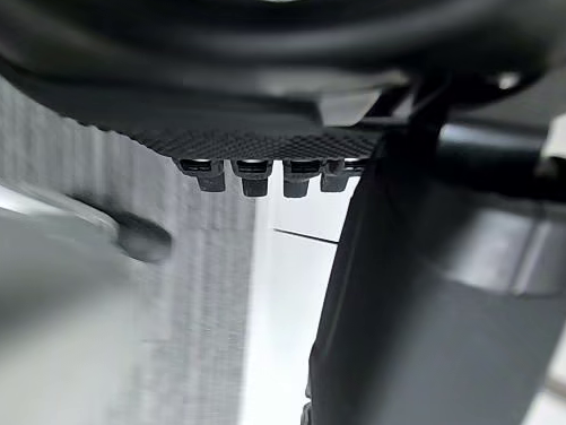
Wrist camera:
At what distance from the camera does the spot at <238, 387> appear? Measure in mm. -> 661
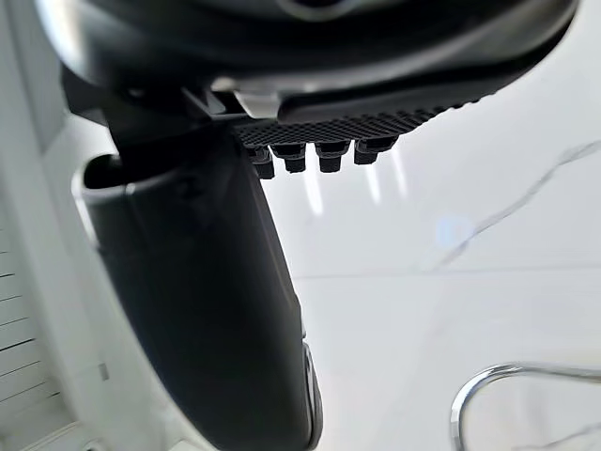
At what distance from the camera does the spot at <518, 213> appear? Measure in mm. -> 453
